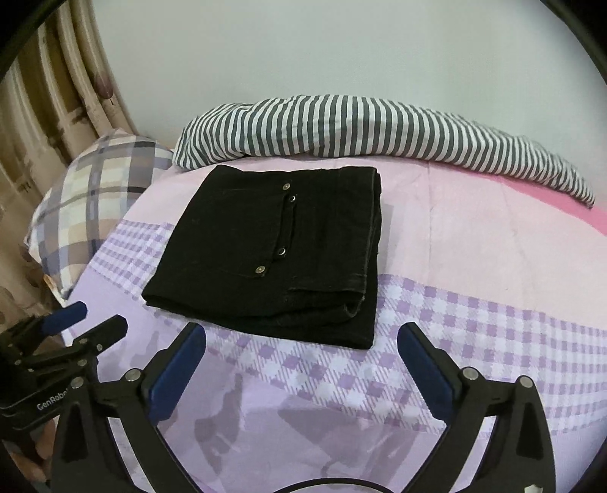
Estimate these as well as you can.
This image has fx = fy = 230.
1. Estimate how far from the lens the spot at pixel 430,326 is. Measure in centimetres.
It's about 18.7 centimetres away.
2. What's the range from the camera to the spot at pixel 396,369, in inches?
Roughly 6.7 inches.
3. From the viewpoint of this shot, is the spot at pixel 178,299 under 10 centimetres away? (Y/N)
N
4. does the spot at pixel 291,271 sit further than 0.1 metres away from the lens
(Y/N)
Y
